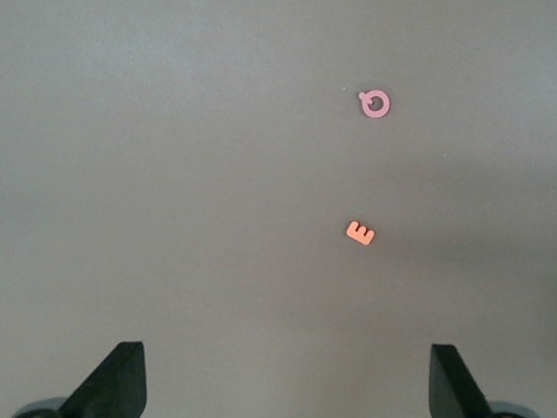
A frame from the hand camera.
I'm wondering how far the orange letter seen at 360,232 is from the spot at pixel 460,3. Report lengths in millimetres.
297 millimetres
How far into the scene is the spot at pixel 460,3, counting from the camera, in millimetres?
536 millimetres
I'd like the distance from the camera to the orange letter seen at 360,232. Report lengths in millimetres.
600 millimetres
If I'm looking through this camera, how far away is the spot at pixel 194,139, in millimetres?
606 millimetres
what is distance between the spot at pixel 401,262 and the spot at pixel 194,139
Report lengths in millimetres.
303 millimetres
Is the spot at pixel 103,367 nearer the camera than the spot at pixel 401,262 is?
yes
